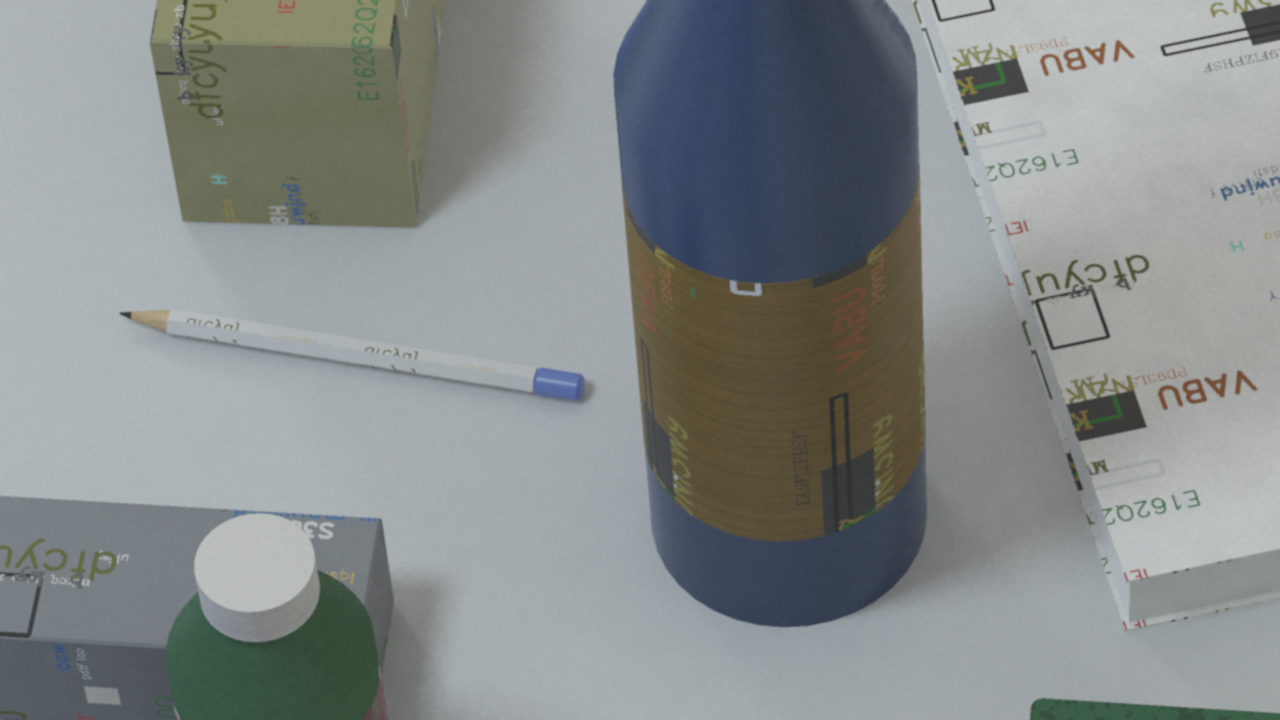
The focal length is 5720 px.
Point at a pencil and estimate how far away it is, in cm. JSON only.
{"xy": [365, 352], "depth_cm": 160.7}
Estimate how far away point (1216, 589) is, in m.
1.54
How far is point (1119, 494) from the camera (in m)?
1.54
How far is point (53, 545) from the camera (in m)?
1.53
